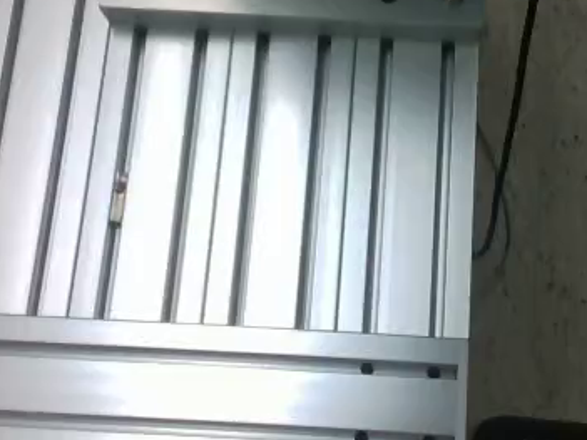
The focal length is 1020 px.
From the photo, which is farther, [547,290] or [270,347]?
[547,290]

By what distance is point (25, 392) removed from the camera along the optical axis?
47.3cm

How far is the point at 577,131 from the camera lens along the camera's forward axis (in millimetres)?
1287

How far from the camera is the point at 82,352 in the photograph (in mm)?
474

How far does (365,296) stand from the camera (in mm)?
470

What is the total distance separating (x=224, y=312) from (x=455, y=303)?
10.4 centimetres

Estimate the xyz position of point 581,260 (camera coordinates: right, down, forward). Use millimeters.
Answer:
(356, 51, 1250)

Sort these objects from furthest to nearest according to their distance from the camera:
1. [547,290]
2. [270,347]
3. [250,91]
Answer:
[547,290]
[250,91]
[270,347]

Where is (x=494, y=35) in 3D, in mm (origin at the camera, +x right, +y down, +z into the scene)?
(268, -246, 1339)

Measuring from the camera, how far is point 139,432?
1.546 feet

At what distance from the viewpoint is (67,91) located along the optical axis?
50.5cm

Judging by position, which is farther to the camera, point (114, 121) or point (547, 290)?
point (547, 290)

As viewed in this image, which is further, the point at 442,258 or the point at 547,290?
the point at 547,290

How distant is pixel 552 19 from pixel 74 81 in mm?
956

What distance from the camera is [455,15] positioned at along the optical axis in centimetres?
47.3

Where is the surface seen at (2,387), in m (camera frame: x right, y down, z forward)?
(-0.127, 0.073, 0.475)

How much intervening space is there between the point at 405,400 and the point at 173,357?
4.15 inches

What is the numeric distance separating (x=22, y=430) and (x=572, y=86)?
0.99 metres

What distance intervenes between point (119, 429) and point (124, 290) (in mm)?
61

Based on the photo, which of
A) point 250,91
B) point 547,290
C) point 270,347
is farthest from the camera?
point 547,290

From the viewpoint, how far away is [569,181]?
1.27 metres

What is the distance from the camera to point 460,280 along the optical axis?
0.46 meters

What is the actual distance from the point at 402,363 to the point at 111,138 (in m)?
0.17
